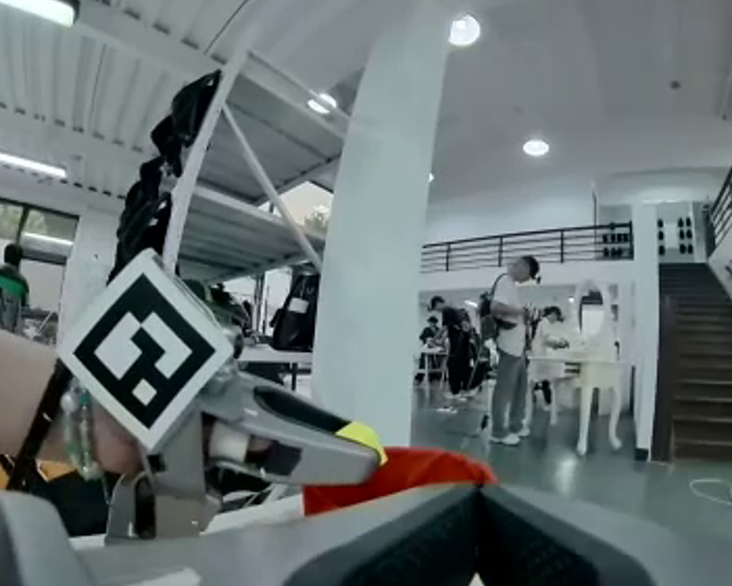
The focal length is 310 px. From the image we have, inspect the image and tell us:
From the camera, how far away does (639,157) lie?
452.6 cm

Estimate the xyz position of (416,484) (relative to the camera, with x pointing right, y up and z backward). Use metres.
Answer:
(0.046, -0.223, -0.328)

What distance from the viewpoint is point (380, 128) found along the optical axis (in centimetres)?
104.1

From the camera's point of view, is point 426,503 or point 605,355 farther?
point 605,355

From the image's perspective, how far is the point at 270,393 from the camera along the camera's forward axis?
245mm

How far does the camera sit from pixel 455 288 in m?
6.913

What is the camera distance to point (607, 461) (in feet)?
5.202

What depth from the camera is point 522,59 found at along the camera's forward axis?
4.224 meters

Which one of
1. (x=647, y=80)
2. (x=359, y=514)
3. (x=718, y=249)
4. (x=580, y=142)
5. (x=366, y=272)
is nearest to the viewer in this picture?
(x=359, y=514)

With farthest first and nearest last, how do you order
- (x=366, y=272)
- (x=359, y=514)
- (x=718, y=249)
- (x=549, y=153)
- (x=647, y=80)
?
(x=549, y=153)
(x=647, y=80)
(x=718, y=249)
(x=366, y=272)
(x=359, y=514)

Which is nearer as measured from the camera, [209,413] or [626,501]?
[209,413]

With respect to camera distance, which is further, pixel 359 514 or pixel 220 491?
pixel 220 491

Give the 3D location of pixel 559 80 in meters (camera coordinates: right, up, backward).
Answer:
(3.026, 3.914, -4.310)

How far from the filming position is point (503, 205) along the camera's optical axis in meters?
6.632

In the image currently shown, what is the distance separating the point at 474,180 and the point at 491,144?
38.07 inches

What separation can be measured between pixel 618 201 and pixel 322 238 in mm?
7037

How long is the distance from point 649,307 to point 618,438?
1180 millimetres

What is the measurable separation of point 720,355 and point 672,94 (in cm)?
494.4

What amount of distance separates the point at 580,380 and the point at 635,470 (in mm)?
819

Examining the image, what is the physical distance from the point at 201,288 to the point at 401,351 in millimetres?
930

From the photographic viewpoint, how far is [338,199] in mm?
1085

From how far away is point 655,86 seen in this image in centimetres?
343.9

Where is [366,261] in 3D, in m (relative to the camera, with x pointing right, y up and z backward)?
(-0.001, 0.092, -0.956)
